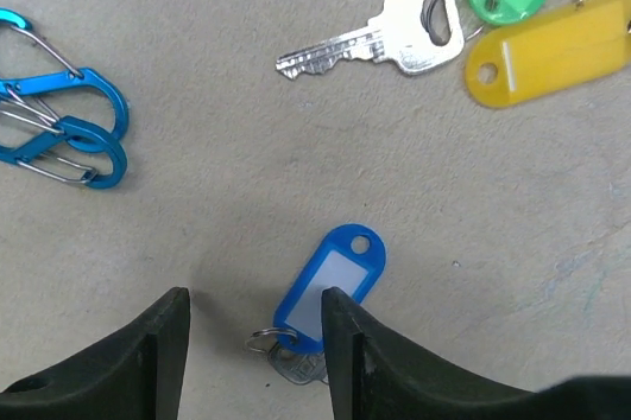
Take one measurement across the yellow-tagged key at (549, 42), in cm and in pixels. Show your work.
Physical size ≈ 2.2 cm
Edges: (540, 15), (565, 88)
Size in pixels = √((565 - 540)² + (88 - 15)²) = 77 px
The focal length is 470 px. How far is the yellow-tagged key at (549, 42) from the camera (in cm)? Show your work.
Depth = focal length × physical size / size in pixels = 470 × 2.2 / 77 = 13.4 cm
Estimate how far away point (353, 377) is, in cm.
10.1
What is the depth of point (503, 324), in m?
0.160
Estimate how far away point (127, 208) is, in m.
0.150
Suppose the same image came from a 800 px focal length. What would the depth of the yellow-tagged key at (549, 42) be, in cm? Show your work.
Depth = focal length × physical size / size in pixels = 800 × 2.2 / 77 = 22.9 cm
